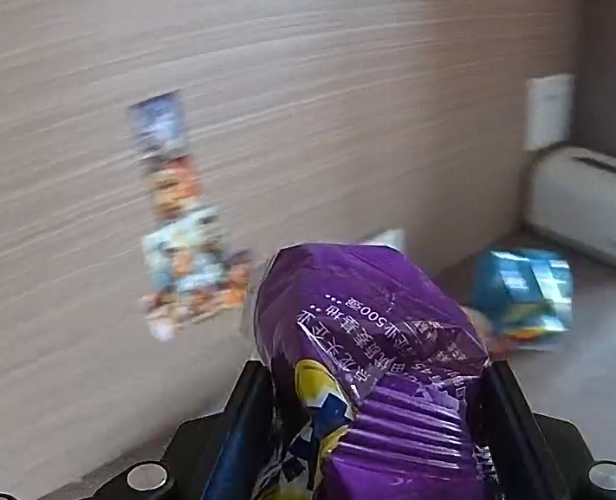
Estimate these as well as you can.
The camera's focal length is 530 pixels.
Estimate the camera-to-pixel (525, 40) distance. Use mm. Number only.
491
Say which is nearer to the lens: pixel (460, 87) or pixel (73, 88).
pixel (73, 88)
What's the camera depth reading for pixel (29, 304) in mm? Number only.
290
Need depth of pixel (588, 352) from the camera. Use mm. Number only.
417
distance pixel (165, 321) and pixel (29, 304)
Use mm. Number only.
98
